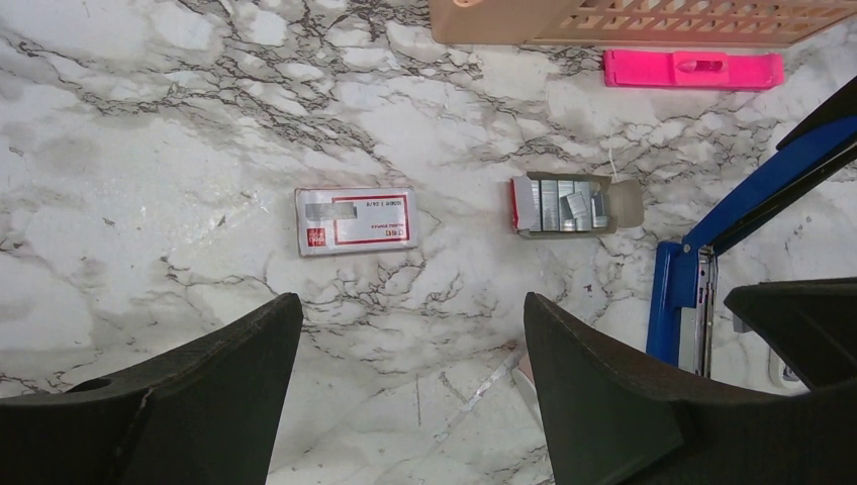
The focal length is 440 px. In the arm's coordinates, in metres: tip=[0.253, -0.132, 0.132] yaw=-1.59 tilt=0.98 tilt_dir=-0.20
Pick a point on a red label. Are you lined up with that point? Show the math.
Red label: at (316, 241)
Spot straight below the gripper: (365, 295)
Gap right in the image ≈ -0.030 m
Gap up in the image ≈ 0.030 m
Image right, in the arm's axes = (cos(yaw), sin(yaw)) = (cos(-1.59), sin(-1.59)) = (-0.019, -1.000)
Image up, in the arm's axes = (-sin(yaw), cos(yaw)) = (1.000, -0.019)
Move = gap right · image right + gap up · image up = -0.030 · (-0.019, -1.000) + 0.030 · (1.000, -0.019) = (0.031, 0.029) m
Target = tip + move = (0.253, -0.132) + (0.031, 0.029) = (0.284, -0.103) m
Distance to move = √(0.031² + 0.029²) = 0.042 m
Lined up (within 0.02 m)? 0.042 ≥ 0.02, so no
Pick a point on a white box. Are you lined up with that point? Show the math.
White box: at (352, 219)
Spot straight below the gripper: (365, 295)
Gap right in the image ≈ -0.011 m
Gap up in the image ≈ 0.044 m
Image right, in the arm's axes = (cos(yaw), sin(yaw)) = (cos(-1.59), sin(-1.59)) = (-0.019, -1.000)
Image up, in the arm's axes = (-sin(yaw), cos(yaw)) = (1.000, -0.019)
Move = gap right · image right + gap up · image up = -0.011 · (-0.019, -1.000) + 0.044 · (1.000, -0.019) = (0.044, 0.010) m
Target = tip + move = (0.253, -0.132) + (0.044, 0.010) = (0.297, -0.122) m
Distance to move = √(0.044² + 0.010²) = 0.045 m
Lined up (within 0.02 m)? 0.045 ≥ 0.02, so no
